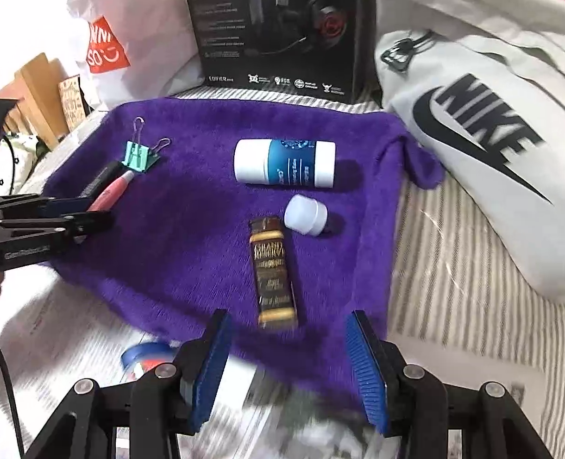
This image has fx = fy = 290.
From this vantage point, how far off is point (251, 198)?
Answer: 8.8 inches.
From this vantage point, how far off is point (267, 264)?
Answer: 7.0 inches.
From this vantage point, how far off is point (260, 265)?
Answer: 7.0 inches.
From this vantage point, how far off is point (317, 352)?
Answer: 5.8 inches.
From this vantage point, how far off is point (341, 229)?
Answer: 7.9 inches.
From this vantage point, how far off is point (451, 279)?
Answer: 6.9 inches.
